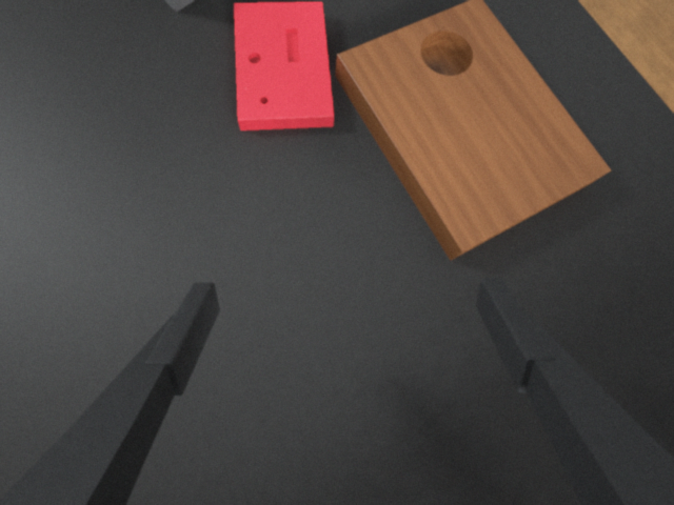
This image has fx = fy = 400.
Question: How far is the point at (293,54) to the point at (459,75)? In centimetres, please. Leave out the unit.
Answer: 10

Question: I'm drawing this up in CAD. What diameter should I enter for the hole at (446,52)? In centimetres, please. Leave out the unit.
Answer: 3

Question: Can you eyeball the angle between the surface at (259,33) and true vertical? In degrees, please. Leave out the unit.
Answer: 90

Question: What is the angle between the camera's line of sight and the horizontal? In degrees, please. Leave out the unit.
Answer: 74

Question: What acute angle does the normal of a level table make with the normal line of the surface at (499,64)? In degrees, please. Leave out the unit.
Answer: 0

